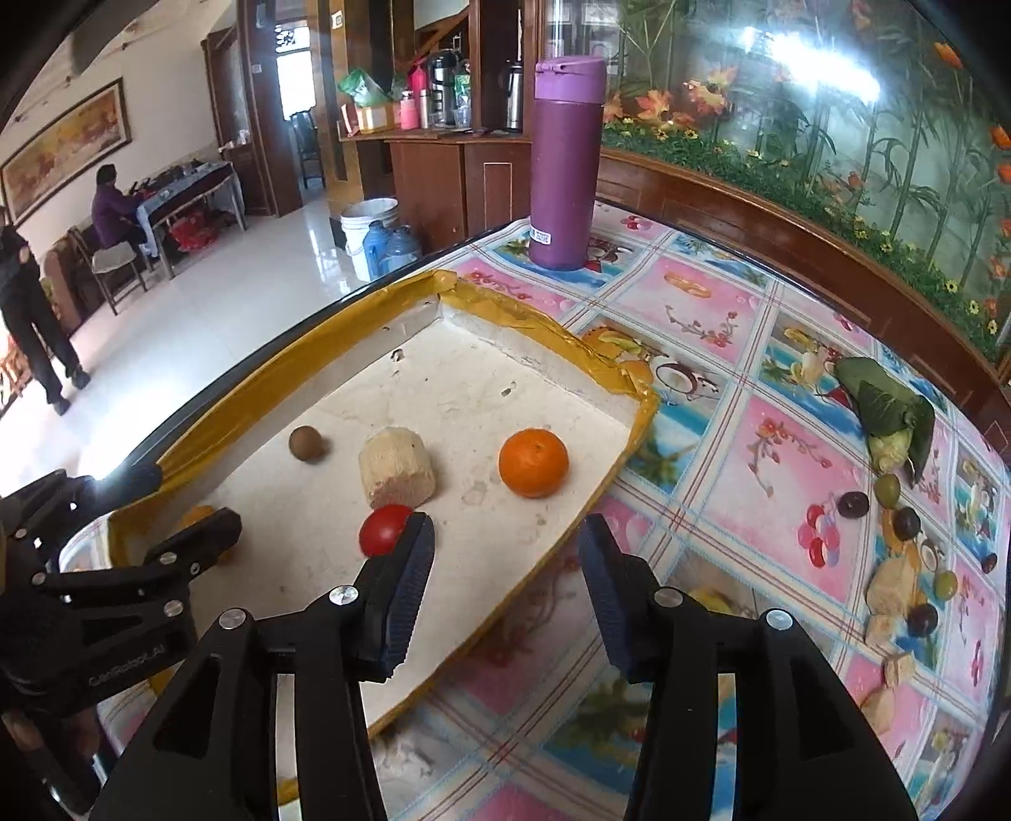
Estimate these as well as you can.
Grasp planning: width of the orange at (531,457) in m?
0.035
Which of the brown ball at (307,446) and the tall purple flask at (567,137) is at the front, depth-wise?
brown ball
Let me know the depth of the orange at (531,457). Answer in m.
0.186
